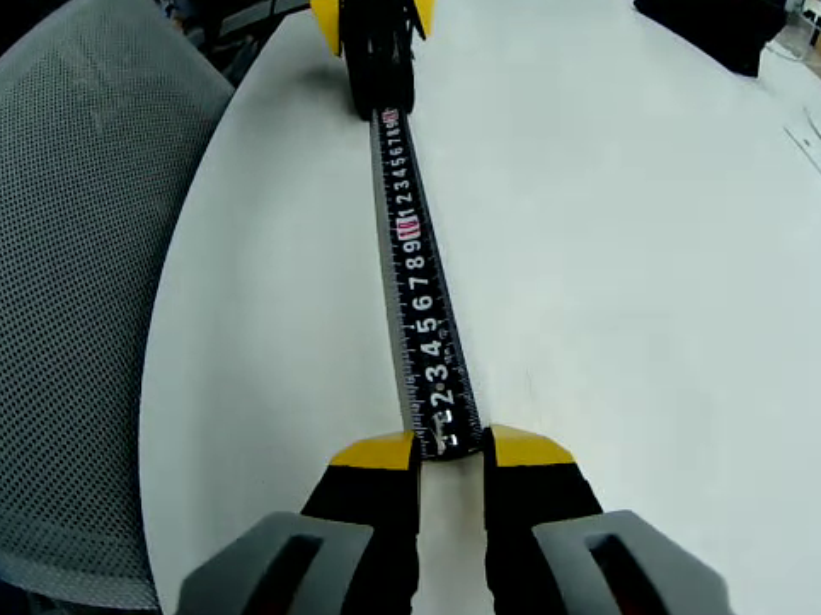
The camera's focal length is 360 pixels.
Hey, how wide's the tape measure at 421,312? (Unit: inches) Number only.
1.0
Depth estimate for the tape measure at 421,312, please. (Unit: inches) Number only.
5.7
